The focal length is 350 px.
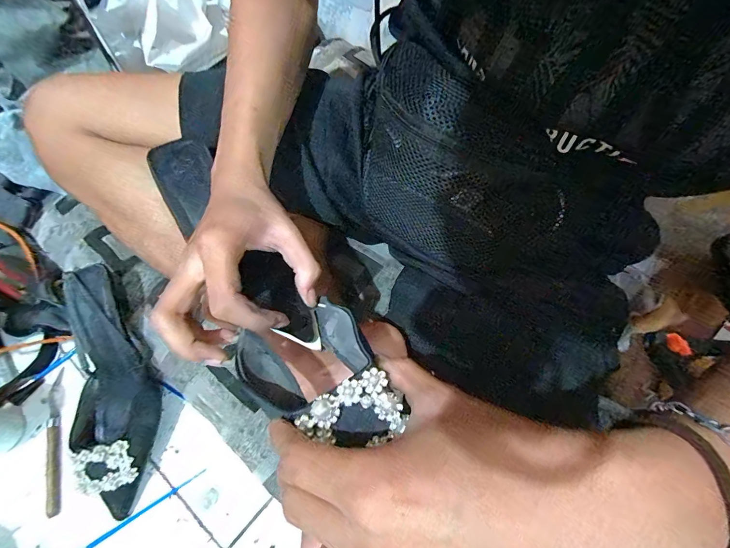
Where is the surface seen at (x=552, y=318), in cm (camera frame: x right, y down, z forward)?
(16.0, 3.8, 29.7)

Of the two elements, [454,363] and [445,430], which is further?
[454,363]

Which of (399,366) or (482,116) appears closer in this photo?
(399,366)

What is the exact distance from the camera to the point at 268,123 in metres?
0.307

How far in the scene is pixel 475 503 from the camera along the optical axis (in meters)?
0.120

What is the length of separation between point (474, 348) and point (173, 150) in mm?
344

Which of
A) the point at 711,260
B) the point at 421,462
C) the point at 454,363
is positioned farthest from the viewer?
the point at 711,260

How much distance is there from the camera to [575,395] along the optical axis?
0.279 m

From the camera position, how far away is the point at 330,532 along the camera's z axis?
136 mm

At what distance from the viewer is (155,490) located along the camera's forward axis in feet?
1.218

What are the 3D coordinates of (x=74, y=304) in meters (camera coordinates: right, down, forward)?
(-0.313, 0.033, 0.374)

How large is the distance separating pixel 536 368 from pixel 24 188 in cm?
65.6

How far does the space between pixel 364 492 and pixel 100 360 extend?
380 millimetres

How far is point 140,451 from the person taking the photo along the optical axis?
35.9cm

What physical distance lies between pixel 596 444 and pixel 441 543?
2.67 inches

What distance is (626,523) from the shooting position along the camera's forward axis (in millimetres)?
118

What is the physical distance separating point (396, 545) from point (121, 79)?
1.639ft

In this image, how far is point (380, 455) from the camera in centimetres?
13.4

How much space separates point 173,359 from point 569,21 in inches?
18.85

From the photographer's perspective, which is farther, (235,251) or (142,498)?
(142,498)

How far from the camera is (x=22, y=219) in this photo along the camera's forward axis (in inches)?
17.52

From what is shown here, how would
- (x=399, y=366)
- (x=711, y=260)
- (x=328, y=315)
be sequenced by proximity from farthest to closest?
(x=711, y=260)
(x=328, y=315)
(x=399, y=366)

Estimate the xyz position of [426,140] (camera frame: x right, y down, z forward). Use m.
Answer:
(0.061, -0.133, 0.345)
